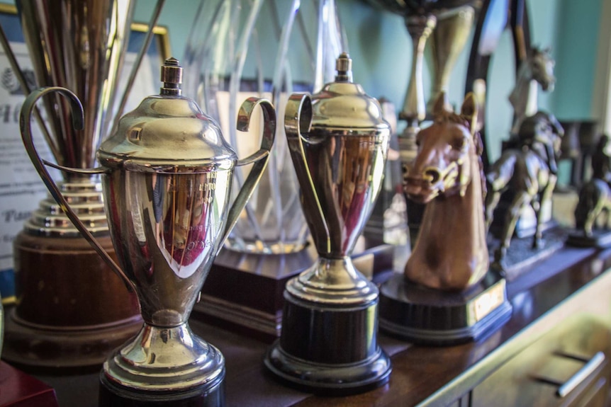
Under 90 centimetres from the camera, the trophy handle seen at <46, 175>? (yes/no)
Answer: yes
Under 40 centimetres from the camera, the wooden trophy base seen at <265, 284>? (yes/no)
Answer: no
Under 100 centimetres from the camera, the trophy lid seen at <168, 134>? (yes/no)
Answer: yes
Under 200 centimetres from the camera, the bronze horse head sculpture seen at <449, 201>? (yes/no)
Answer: yes
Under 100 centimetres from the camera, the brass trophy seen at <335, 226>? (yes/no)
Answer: yes
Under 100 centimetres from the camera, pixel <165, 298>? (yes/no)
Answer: yes
